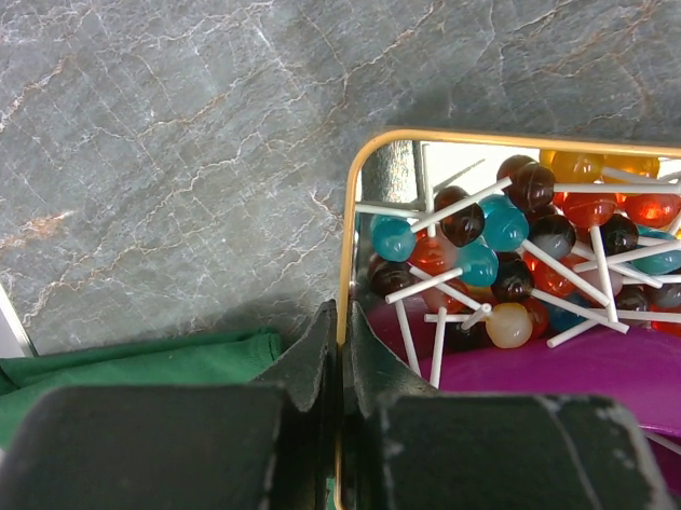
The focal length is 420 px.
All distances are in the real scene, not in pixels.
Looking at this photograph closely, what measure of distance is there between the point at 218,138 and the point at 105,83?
0.056 m

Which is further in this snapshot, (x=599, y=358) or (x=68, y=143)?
(x=68, y=143)

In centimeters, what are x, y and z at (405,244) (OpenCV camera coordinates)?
(2.2, -0.4, 14.7)

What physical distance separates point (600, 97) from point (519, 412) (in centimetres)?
14.9

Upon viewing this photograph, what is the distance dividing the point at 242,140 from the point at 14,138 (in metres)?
0.119

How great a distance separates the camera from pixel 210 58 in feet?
0.555

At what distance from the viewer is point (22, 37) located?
0.185 m

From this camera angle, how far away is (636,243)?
0.427 feet

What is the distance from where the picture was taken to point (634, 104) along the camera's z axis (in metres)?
0.141

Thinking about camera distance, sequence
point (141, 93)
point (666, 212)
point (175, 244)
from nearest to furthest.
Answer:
point (666, 212), point (141, 93), point (175, 244)

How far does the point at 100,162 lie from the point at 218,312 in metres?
0.090

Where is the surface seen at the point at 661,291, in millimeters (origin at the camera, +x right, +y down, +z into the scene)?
(107, 12, 138)

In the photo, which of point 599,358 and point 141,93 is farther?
point 141,93

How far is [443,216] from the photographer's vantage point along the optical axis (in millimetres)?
142

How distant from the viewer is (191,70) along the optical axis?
0.567ft

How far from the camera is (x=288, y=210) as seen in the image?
185mm

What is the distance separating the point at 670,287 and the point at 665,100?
0.063 m

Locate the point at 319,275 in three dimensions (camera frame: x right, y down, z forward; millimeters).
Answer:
(-9, 9, 193)

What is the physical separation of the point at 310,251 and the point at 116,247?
10.3 cm

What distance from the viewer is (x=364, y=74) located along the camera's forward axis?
6.23 inches

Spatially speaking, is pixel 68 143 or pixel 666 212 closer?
pixel 666 212

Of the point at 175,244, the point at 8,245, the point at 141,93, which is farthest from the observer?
the point at 8,245

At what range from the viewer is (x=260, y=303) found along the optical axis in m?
0.206
